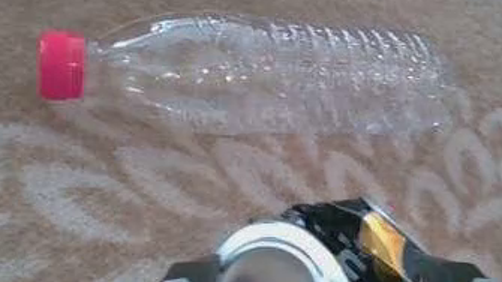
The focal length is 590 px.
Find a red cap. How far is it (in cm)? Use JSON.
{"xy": [62, 62], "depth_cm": 26.7}
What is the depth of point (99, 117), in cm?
30.1
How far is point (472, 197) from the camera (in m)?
0.353
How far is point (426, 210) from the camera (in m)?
0.331
